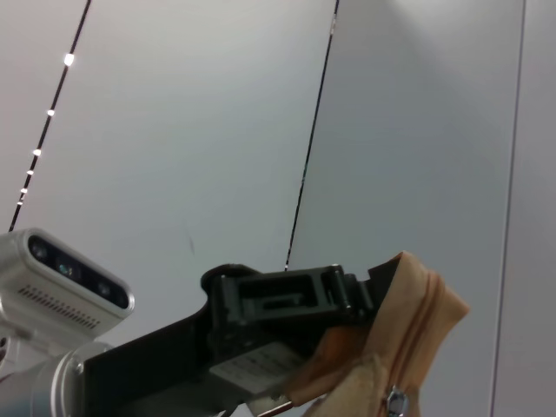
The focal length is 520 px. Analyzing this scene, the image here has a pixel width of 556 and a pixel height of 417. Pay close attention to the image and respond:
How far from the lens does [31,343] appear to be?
241 mm

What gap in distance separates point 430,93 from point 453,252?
0.236 meters

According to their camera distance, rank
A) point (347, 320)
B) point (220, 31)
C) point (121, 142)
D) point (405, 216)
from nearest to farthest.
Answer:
point (347, 320)
point (405, 216)
point (121, 142)
point (220, 31)

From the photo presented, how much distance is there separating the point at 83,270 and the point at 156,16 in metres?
0.671

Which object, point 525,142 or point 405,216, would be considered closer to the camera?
point 525,142

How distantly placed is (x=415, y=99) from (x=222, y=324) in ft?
2.037

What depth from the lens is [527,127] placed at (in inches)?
22.00

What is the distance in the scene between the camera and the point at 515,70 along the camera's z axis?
1.958 feet

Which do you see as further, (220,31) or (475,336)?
(220,31)

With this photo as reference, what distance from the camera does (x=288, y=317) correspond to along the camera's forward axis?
17.7 cm

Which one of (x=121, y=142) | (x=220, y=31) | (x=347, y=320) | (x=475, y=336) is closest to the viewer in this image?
(x=347, y=320)

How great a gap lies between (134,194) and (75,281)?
0.540 meters

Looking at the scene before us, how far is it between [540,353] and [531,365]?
0.55 inches

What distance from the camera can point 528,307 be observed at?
0.494 metres

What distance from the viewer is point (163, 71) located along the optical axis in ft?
2.702

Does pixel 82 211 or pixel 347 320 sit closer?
pixel 347 320

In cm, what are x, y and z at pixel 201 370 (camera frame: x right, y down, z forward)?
(-2.9, 5.7, 18.8)

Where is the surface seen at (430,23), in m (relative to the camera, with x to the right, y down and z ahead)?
(0.209, -0.265, 0.757)

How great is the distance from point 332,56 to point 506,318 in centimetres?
61.9

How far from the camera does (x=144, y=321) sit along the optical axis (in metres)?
0.755

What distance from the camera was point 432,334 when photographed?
0.176 meters

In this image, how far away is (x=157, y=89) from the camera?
2.671 ft

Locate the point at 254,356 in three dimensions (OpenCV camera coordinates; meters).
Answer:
(-0.010, 0.051, 0.184)
